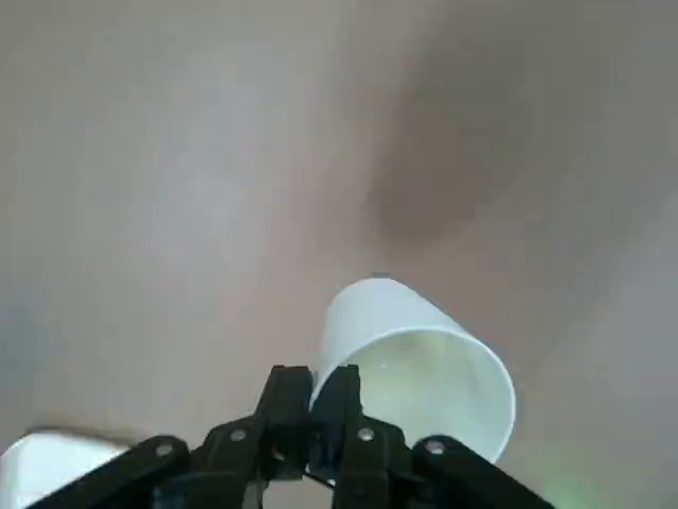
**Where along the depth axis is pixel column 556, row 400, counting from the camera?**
approx. 39 cm

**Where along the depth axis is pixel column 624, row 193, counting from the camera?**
approx. 32 cm

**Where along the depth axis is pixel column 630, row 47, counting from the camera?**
approx. 28 cm

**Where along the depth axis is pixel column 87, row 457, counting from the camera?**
approx. 39 cm

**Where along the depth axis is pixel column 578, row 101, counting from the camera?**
approx. 29 cm

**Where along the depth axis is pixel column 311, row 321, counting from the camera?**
approx. 35 cm

